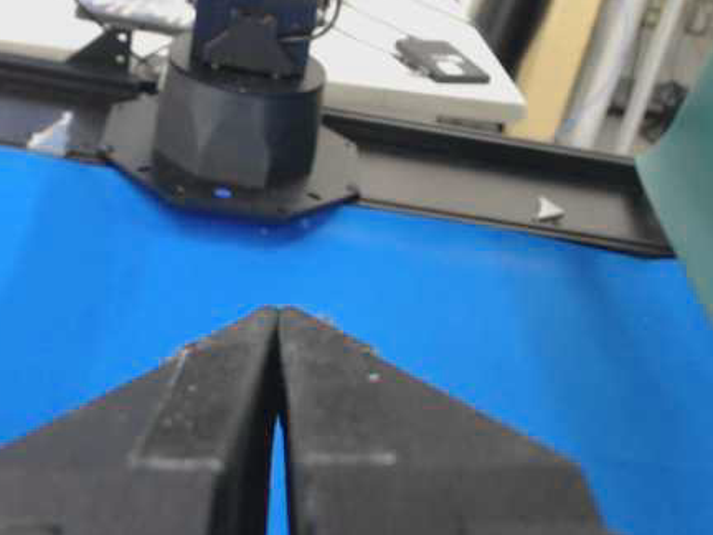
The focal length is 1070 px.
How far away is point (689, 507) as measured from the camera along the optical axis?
24.27 inches

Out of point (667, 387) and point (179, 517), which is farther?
point (667, 387)

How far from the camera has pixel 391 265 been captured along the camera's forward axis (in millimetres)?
762

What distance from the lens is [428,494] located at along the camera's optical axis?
0.084 metres

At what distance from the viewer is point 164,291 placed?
68.1cm

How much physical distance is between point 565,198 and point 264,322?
0.796m

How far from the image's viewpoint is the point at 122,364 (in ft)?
2.009

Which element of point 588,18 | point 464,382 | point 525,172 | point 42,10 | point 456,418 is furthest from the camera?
point 588,18

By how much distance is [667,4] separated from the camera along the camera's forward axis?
2.312 meters

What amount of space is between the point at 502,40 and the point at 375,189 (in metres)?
1.726

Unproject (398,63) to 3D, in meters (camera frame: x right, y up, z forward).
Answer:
(0.048, 0.233, 1.238)

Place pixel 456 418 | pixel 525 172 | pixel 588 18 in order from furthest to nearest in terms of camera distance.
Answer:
pixel 588 18, pixel 525 172, pixel 456 418

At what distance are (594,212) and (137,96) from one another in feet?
1.294

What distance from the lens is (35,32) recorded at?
1.077 meters

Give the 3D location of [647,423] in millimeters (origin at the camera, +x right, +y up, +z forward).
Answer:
(179, -96, 673)

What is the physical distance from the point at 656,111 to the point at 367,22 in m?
1.530

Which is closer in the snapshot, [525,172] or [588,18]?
[525,172]

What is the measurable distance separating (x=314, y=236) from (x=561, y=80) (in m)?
1.872

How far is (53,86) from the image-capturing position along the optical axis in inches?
35.60

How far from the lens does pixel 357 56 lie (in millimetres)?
1221

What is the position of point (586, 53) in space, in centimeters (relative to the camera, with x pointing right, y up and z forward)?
(53.8, 50.1, 257.0)

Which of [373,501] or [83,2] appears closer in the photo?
[373,501]

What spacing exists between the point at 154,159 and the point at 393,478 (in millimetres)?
725
